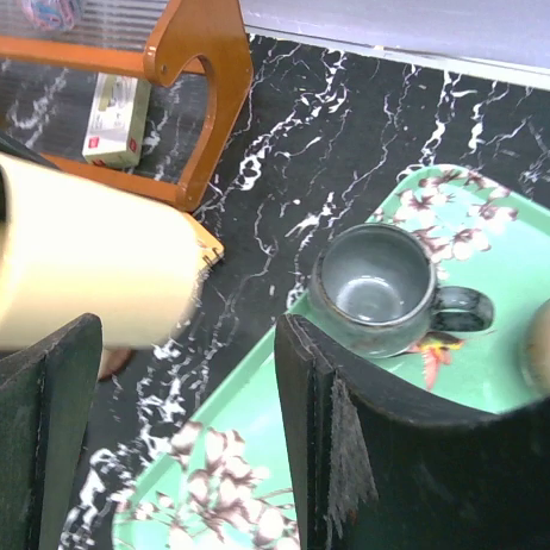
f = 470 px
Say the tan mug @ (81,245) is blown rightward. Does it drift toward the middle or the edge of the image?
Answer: The middle
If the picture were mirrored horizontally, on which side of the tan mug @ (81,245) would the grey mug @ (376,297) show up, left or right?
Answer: Left
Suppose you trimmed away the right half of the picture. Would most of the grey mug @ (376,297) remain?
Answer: No
